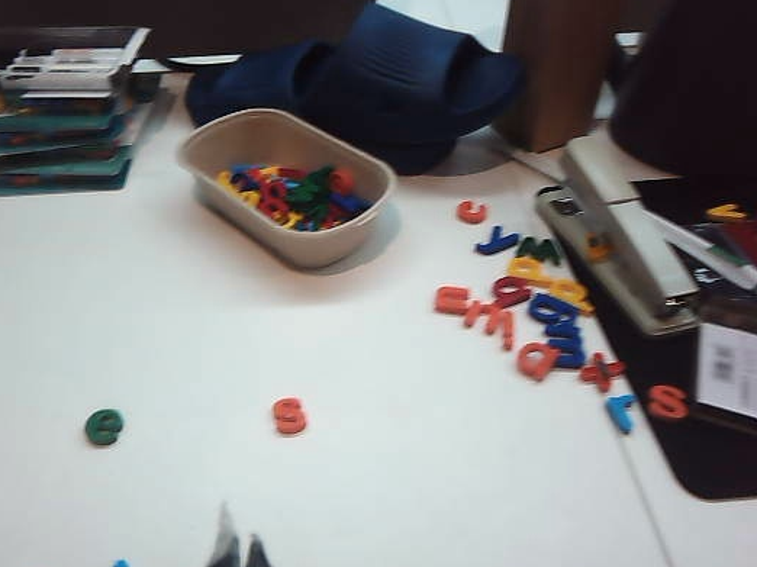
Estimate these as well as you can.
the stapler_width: 2.1 in
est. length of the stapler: 5.8 in
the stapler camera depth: 18.8 in
